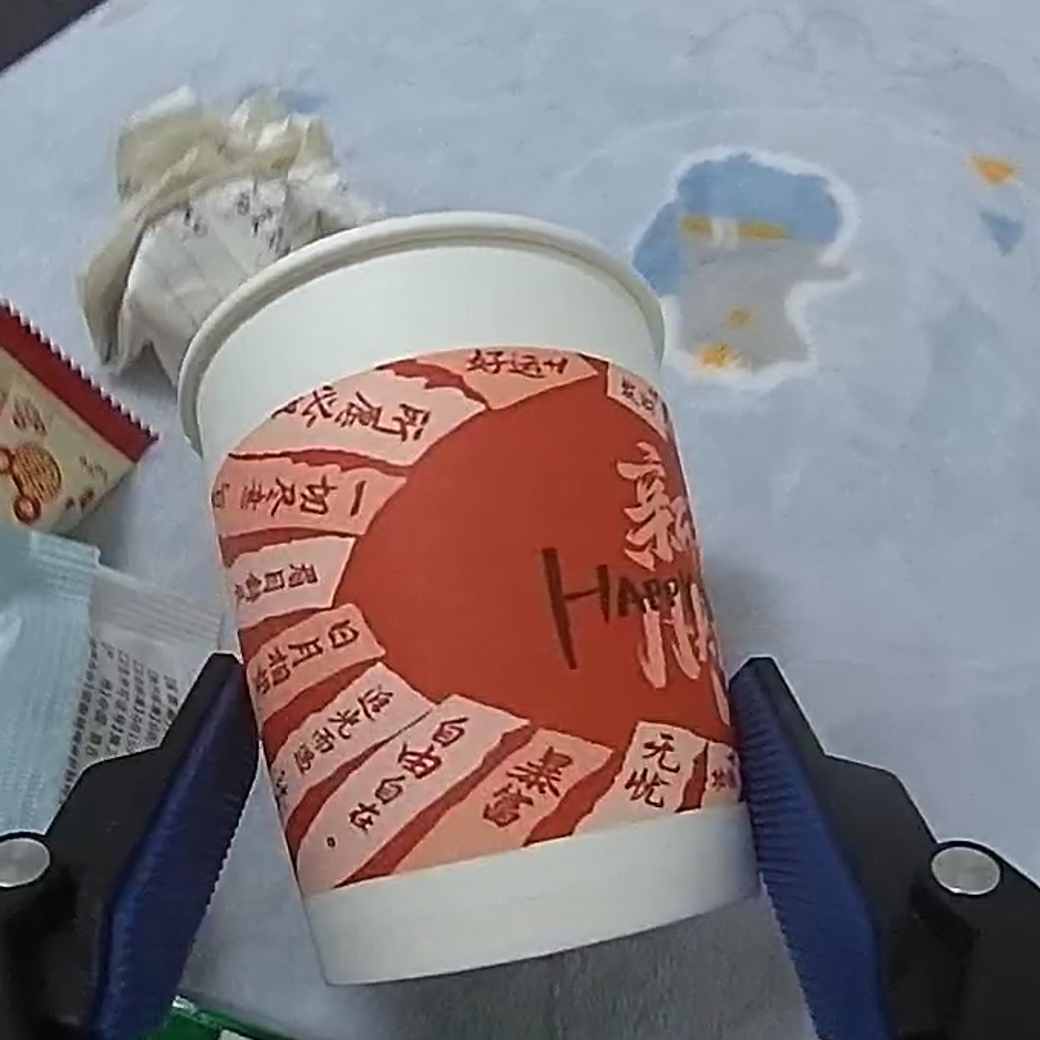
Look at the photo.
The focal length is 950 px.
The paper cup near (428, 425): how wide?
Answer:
Approximately 5.4 cm
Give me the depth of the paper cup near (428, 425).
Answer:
Approximately 10.0 cm
